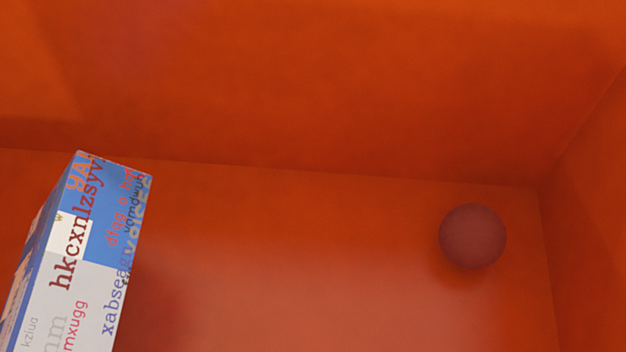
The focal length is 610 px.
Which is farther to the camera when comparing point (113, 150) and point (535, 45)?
point (113, 150)

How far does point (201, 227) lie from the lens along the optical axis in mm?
382

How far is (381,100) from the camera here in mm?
337

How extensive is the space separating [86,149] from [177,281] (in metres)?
0.112

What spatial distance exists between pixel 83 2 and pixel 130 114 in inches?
3.46

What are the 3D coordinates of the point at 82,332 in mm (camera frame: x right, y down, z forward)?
(-97, 66, 255)

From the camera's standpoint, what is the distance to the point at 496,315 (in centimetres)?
36.0

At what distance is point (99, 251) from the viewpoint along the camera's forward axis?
10.76 inches

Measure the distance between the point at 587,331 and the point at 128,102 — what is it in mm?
282

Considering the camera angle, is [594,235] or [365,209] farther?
[365,209]

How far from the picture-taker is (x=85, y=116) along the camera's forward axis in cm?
36.9

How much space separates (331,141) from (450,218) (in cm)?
8.6

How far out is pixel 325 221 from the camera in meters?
0.387

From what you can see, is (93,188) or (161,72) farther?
(161,72)

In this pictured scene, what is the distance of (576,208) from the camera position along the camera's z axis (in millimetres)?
343

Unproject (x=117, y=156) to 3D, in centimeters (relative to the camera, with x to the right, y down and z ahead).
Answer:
(-13.1, -1.3, 40.6)

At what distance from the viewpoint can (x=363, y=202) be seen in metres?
0.396
